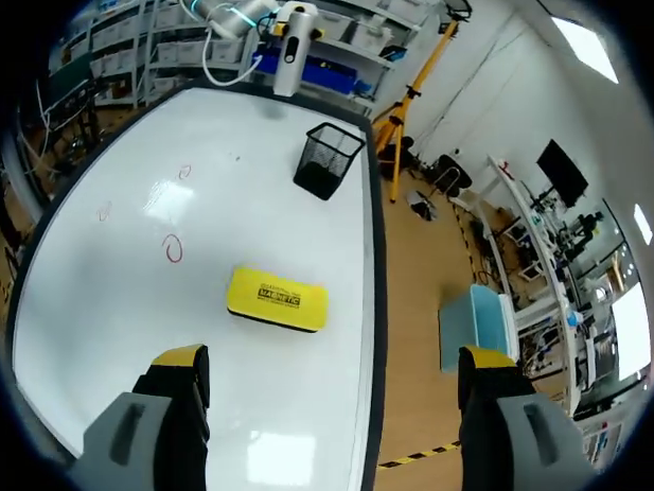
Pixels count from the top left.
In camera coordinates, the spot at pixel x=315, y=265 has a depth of 0.30 meters.
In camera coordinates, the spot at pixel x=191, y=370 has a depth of 0.06 meters.
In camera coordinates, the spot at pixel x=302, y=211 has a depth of 0.34 meters.
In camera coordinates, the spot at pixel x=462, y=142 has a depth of 2.15 meters.
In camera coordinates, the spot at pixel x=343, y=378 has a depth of 0.23 meters.
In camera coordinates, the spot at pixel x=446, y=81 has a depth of 1.62 meters.
